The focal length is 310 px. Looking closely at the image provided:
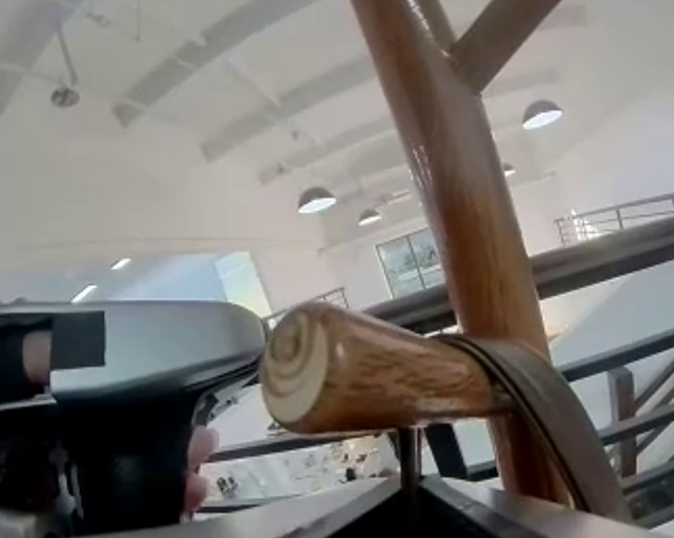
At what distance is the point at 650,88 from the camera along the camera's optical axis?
232.4cm

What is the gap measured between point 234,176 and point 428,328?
5112 mm

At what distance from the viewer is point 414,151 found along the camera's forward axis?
106 millimetres

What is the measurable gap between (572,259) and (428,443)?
442 mm

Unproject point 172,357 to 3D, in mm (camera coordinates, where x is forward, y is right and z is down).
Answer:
(102, -56, 27)

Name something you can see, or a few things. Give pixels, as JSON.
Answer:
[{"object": "strap", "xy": [551, 399]}]

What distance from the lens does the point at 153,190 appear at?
4019 millimetres

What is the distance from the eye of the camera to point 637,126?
2.752 m

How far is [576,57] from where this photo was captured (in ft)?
10.570

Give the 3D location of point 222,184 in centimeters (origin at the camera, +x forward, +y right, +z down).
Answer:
(491.5, -175.0, -129.1)

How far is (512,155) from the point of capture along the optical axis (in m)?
5.273

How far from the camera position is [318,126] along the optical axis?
4795mm

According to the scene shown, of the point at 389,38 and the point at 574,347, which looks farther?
the point at 574,347

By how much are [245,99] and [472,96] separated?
4465mm

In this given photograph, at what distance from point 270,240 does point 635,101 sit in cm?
577.0

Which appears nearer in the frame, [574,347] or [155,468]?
[155,468]

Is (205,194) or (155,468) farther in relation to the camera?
(205,194)

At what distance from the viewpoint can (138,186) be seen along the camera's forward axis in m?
3.830
